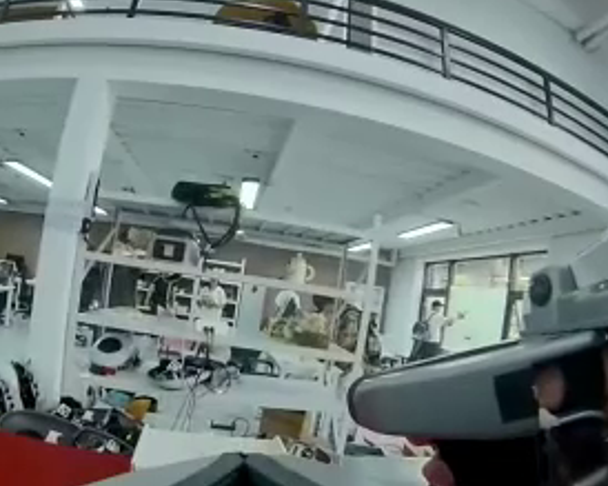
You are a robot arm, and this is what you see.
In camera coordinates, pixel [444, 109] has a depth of 2.57 metres.
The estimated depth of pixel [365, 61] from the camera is 2.35 metres.
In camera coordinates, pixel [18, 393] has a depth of 1.35 metres.
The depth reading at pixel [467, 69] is 3.02 metres.
